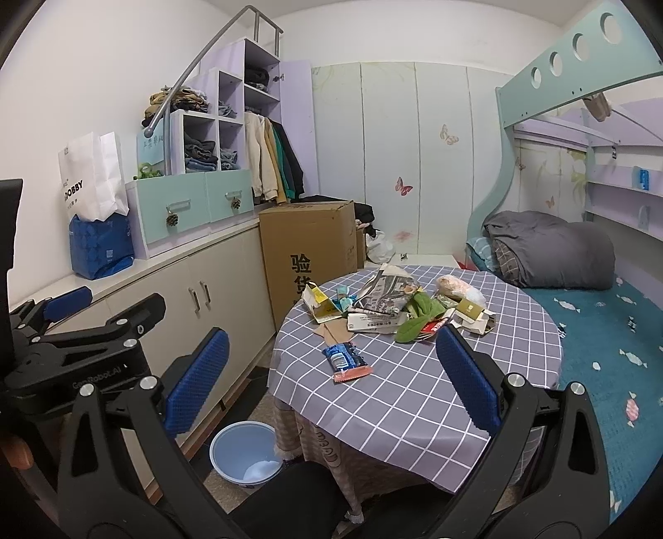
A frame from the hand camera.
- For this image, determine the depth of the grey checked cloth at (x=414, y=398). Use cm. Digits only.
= 27.8
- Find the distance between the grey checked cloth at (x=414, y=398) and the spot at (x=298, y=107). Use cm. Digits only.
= 188.5
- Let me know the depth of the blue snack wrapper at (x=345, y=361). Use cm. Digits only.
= 34.0
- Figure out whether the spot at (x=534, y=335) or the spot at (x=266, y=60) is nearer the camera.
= spot at (x=534, y=335)
